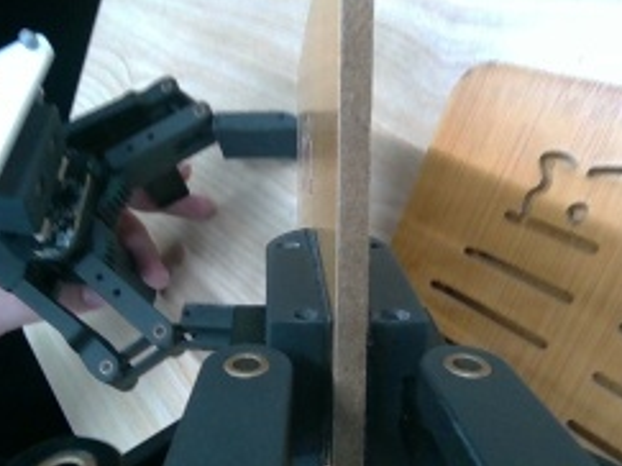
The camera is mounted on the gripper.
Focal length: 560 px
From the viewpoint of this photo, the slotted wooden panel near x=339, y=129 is 7 centimeters away.
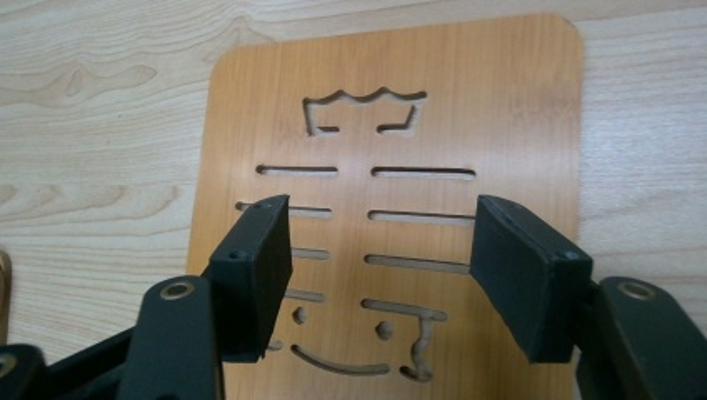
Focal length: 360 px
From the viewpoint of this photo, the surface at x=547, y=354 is 7 centimeters away.
